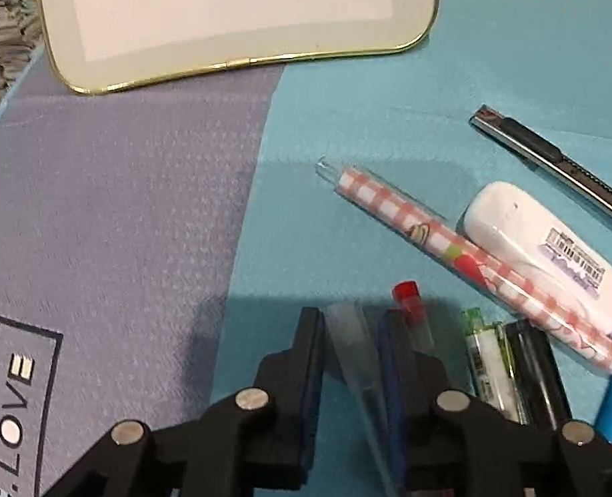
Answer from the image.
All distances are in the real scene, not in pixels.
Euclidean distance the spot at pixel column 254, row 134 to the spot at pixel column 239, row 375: 0.093 m
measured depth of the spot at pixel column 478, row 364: 0.114 m
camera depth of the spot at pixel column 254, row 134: 0.161 m
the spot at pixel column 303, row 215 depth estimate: 0.145 m
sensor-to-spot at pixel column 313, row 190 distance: 0.149 m
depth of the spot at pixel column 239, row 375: 0.124 m
